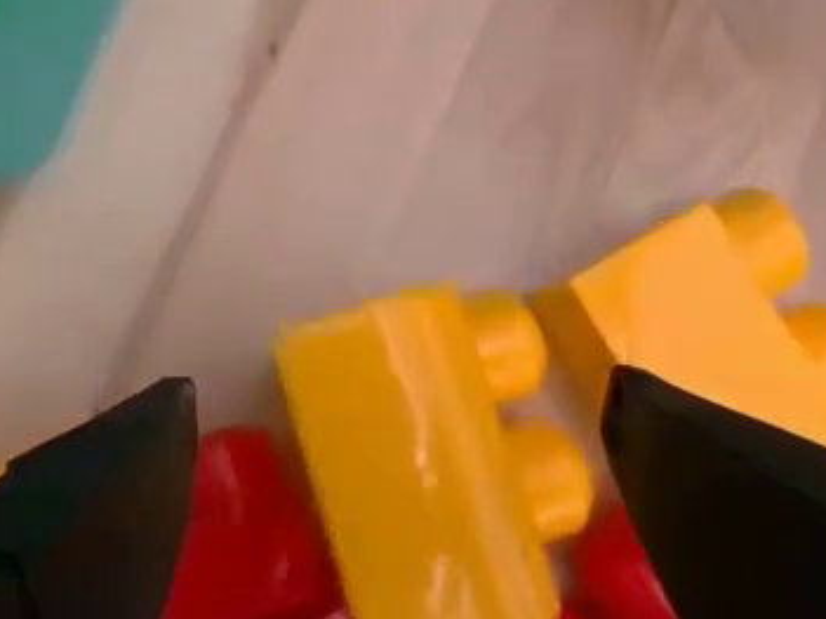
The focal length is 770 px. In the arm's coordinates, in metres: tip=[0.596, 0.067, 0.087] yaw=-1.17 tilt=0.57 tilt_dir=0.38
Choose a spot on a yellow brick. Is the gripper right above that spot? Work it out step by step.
Yellow brick: pixel (424, 478)
Spot straight below the gripper: (378, 411)
Gap right in the picture ≈ 0.008 m
Gap up in the picture ≈ -0.012 m
Picture right, in the arm's axes = (cos(yaw), sin(yaw)) = (cos(-1.17), sin(-1.17)) = (0.390, -0.921)
Picture up, in the arm's axes = (-sin(yaw), cos(yaw)) = (0.921, 0.390)
Move = gap right × picture right + gap up × picture up = 0.008 × (0.390, -0.921) + (-0.012) × (0.921, 0.390) = (-0.008, -0.012) m
Target = tip + move = (0.596, 0.067) + (-0.008, -0.012) = (0.588, 0.055) m
Distance to move = √((-0.008)² + (-0.012)²) = 0.014 m
Lined up (within 0.02 m)? 0.014 < 0.02, so yes
